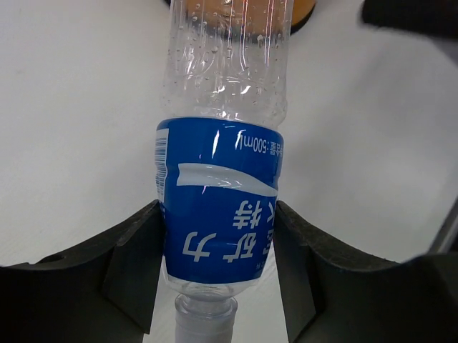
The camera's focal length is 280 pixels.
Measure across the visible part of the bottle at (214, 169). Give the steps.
Actual size ≈ 5.3 cm
Edges: (156, 164), (279, 175)
Size in the image = √((279 - 156)² + (175 - 164)²) = 123 px
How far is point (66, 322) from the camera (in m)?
0.061
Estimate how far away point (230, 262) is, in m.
0.109
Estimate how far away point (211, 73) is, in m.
0.114
